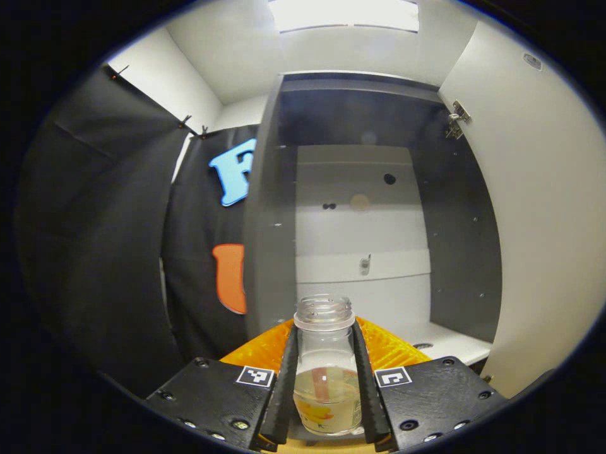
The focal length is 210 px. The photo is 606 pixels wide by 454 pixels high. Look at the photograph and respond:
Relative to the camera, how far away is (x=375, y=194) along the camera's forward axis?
484mm

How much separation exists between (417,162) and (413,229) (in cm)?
21.5

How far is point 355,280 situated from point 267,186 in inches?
12.31

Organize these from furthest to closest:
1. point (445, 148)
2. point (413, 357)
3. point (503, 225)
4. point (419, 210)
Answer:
point (419, 210) → point (445, 148) → point (503, 225) → point (413, 357)

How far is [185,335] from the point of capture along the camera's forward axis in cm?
63.6

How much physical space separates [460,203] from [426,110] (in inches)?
9.58

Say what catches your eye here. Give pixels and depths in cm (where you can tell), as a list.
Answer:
- open cabinet (366, 239): 45.6 cm
- clear capless bottle (326, 363)

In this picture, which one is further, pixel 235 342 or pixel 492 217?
pixel 235 342

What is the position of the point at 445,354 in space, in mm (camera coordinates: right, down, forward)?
(228, 247, 209)

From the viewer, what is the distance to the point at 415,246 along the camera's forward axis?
436 millimetres

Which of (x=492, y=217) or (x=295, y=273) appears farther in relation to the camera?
(x=295, y=273)

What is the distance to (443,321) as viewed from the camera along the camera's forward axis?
0.331 meters

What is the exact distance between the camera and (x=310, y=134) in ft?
1.573

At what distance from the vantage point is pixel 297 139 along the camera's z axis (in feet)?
1.649

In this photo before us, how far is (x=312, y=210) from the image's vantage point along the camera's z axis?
48.9 centimetres

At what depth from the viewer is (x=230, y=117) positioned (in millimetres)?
1463

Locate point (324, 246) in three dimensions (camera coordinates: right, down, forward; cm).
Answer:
(4.8, 5.2, 46.2)

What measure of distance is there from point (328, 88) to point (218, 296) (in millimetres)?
771
